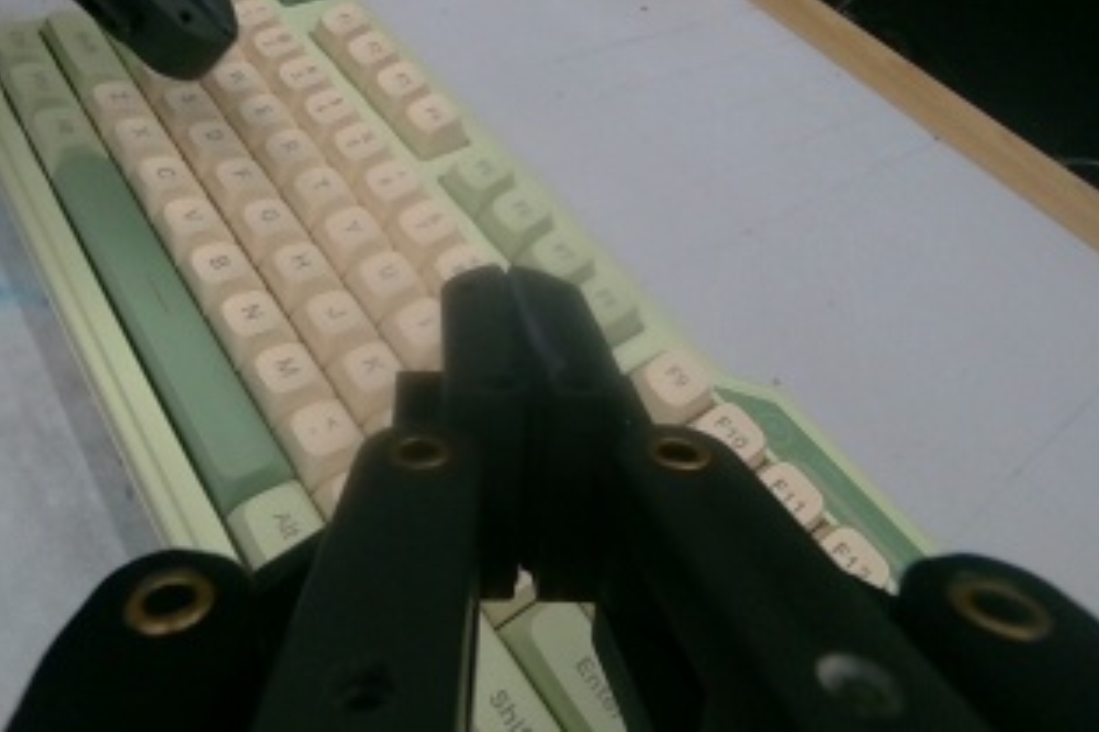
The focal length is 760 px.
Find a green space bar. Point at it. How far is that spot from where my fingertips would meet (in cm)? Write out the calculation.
Where the fingertips would meet: pixel (502, 355), depth: about 11.2 cm
Green space bar: pixel (225, 436), depth: about 17.3 cm
Ahead = object depth - fingertip depth = 17.3 - 11.2 = 6.1 cm
Right of the fingertips: about -5.8 cm
Down from the fingertips: about 2.2 cm
Straight-line distance = sqrt(ahead^2 + right^2 + down^2) = sqrt(6.1^2 + (-5.8)^2 + 2.2^2) = 8.7 cm
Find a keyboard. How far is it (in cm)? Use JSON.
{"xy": [257, 204], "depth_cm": 21.6}
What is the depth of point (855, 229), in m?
0.31
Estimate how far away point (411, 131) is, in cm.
24.4
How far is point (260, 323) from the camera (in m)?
0.19
